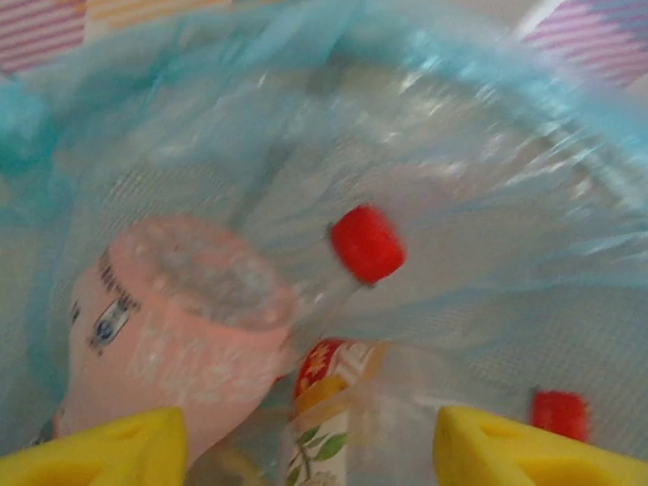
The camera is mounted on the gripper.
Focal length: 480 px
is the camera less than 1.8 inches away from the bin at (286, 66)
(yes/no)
No

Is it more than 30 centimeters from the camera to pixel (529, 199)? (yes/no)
No

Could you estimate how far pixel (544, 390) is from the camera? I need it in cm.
Estimated at 20.9 centimeters.

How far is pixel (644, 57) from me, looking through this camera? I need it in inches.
Around 12.7 inches.

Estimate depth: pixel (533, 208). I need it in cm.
That's 17.7 centimeters.

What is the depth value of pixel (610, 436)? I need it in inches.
7.7 inches, roughly.

